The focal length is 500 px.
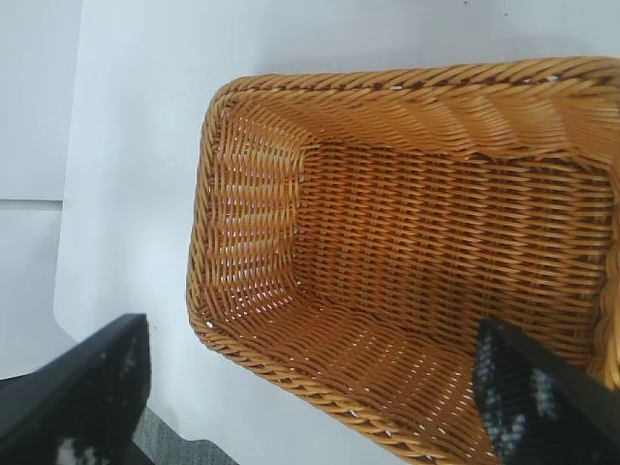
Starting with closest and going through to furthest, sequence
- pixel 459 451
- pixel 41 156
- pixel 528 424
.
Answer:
pixel 528 424 → pixel 459 451 → pixel 41 156

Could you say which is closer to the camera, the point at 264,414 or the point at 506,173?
the point at 506,173

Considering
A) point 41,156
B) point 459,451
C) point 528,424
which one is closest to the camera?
point 528,424

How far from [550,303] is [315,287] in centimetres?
17.1

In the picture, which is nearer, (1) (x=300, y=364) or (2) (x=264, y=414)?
(1) (x=300, y=364)

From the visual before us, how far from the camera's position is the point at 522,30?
29.5cm

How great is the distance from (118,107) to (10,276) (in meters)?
0.277

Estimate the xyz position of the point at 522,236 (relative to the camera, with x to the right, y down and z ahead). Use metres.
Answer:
(0.120, 0.009, 0.287)

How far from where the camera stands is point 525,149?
10.97 inches

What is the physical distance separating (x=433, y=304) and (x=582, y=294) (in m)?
0.086

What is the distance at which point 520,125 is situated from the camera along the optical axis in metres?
0.250

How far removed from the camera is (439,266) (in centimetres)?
31.8

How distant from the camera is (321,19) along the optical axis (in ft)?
1.299

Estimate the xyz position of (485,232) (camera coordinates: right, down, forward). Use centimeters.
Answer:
(10.4, 0.7, 30.1)

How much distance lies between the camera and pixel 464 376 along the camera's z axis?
11.36 inches

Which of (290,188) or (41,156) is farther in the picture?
(41,156)

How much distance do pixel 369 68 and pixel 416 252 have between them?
0.457 feet

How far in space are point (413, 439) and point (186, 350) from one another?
313 millimetres

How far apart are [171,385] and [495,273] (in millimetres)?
358

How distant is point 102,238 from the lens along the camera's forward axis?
61.4 cm

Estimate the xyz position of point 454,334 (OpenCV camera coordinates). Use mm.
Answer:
(88, 71, 312)

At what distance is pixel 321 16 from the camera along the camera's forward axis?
15.59 inches

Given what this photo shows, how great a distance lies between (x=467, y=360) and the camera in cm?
30.2
